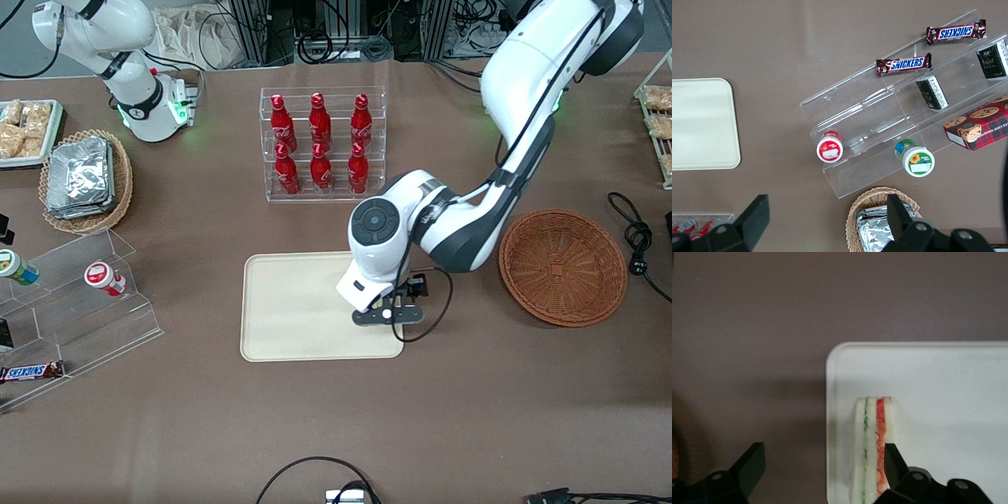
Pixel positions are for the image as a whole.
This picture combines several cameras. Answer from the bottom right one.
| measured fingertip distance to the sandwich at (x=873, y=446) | 10.2 centimetres. |
